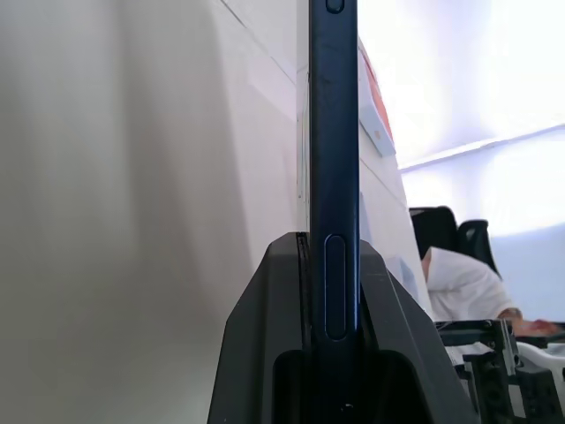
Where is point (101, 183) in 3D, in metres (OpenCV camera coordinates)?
(-0.056, -0.010, 0.106)

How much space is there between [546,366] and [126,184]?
25.5 centimetres

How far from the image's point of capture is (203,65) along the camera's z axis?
0.573 feet

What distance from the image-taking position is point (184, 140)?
146mm

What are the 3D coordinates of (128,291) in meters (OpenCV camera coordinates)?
(-0.046, 0.023, 0.104)

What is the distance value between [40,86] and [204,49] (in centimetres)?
9.9

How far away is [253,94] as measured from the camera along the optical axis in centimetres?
21.6

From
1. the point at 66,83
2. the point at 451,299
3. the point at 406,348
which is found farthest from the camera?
the point at 451,299

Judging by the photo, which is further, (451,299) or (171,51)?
(451,299)

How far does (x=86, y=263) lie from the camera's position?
0.096 metres

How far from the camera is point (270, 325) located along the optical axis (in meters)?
0.062

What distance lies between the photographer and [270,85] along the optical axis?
24.4 centimetres

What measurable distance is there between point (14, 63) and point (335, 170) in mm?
94

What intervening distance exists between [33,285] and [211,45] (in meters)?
0.151

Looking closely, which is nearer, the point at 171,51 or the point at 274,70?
the point at 171,51

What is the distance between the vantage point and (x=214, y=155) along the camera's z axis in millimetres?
162

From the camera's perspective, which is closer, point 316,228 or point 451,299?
point 316,228

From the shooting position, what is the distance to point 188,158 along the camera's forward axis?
0.476ft

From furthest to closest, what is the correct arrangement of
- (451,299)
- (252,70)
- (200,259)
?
(451,299) → (252,70) → (200,259)

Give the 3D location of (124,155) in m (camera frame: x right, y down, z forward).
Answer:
(-0.053, -0.020, 0.117)

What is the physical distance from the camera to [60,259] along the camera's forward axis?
0.090m

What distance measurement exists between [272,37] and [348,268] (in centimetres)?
25.8

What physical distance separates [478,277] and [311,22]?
3.761 ft
